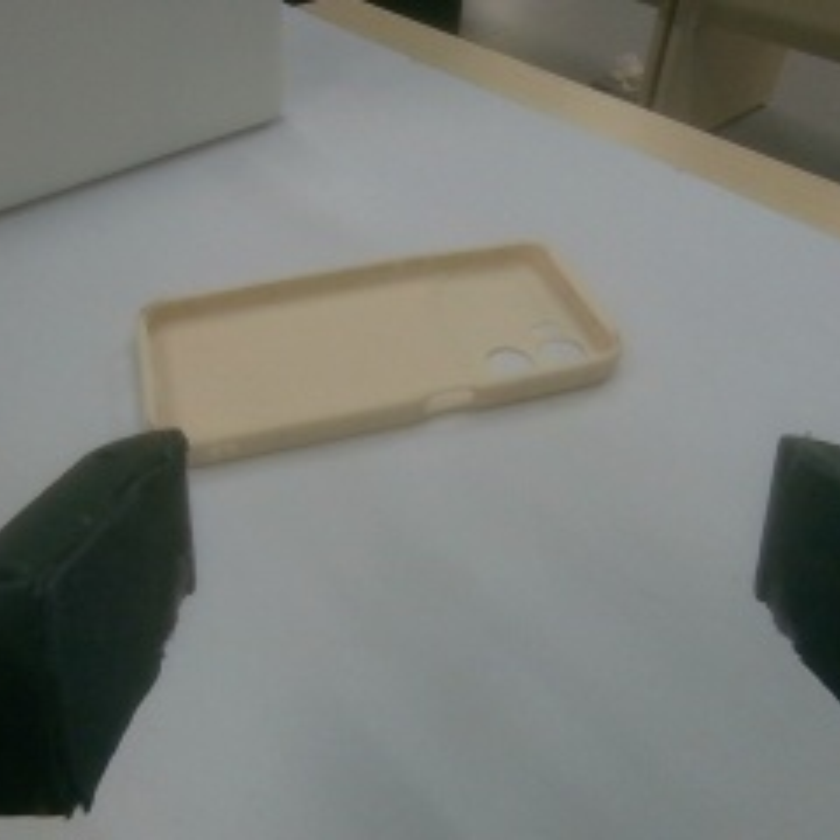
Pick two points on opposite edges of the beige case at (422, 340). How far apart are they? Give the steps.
Physical size: about 16.9 cm
Opposite edges: (141, 391), (595, 309)
Size in pixels = sqrt((595 - 141)^2 + (391 - 309)^2) = 461 px
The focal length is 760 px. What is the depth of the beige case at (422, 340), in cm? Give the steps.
Distance = focal length * physical size / size in pixels = 760 * 16.9 / 461 = 27.9 cm
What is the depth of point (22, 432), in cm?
25.2
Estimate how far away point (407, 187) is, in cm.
37.1
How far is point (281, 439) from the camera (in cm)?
24.6
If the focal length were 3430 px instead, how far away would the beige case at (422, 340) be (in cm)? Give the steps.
Distance = focal length * physical size / size in pixels = 3430 * 16.9 / 461 = 125.7 cm
